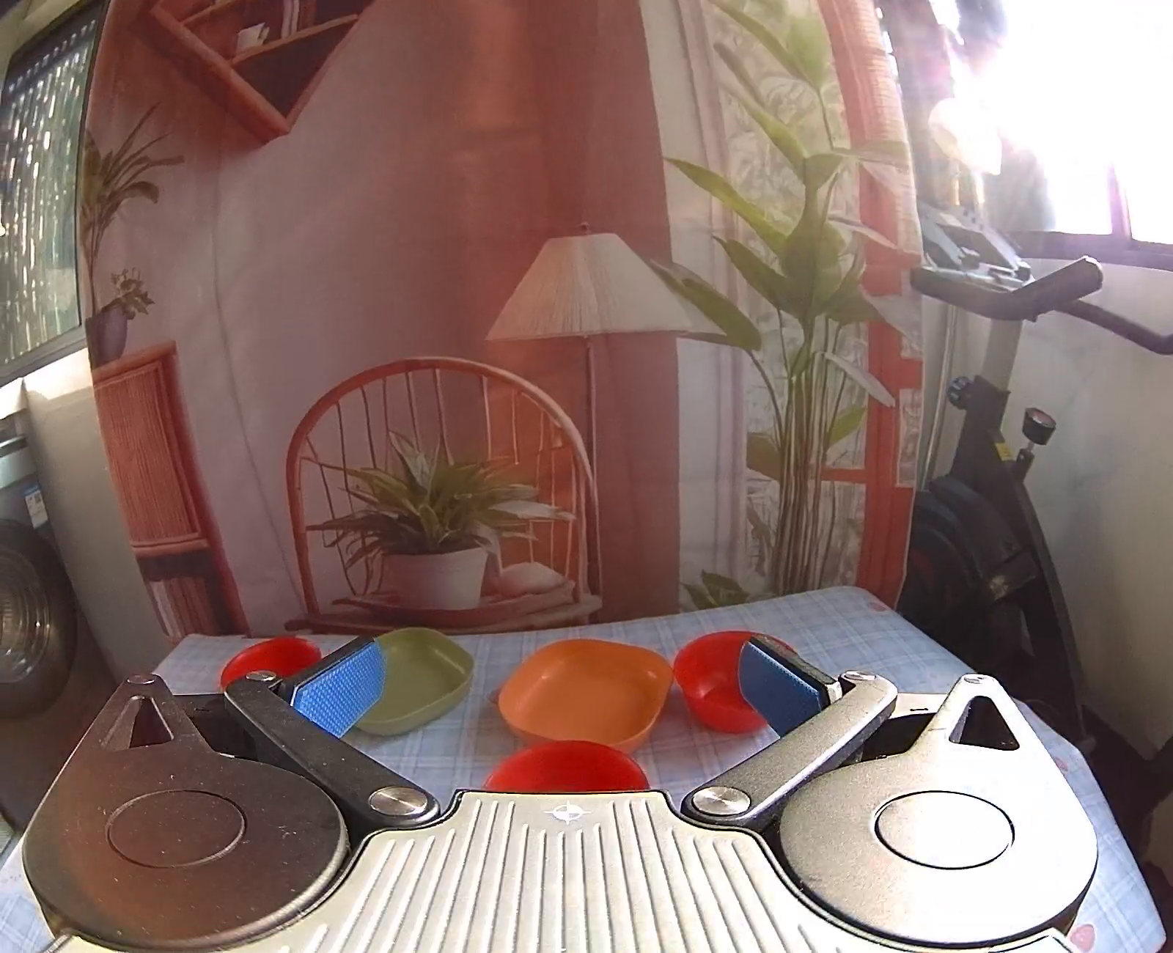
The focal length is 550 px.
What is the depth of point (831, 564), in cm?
75.9
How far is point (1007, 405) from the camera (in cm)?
62.3
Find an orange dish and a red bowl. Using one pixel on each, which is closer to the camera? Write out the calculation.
Orange dish: pixel (580, 690), depth ≈ 52.2 cm
Red bowl: pixel (559, 765), depth ≈ 38.6 cm
Comparison: 38.6 < 52.2
Closer to the camera: red bowl
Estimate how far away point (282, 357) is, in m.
0.619
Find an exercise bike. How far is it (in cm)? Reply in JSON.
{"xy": [983, 590], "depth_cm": 65.9}
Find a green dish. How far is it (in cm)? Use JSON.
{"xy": [429, 670], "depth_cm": 57.0}
